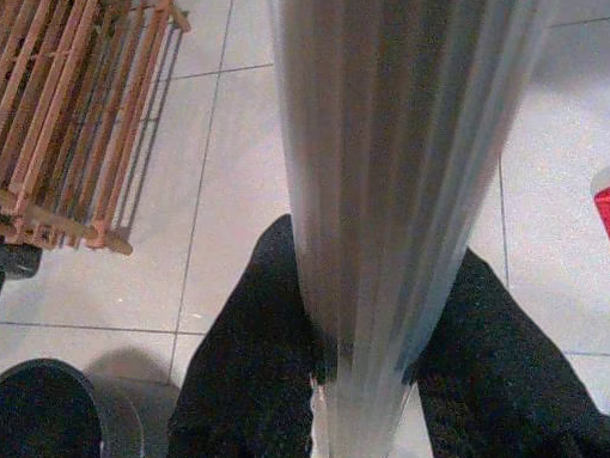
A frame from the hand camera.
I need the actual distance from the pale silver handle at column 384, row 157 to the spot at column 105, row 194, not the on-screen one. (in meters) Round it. Approximately 0.96 m.
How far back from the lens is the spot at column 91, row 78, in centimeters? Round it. Estimated at 108 cm.
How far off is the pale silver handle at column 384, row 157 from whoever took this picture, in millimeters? That's 60 mm.
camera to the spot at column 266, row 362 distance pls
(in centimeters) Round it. I'd estimate 6 cm.
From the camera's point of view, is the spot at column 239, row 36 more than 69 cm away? yep
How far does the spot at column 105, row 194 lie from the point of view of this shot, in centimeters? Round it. 94 cm.
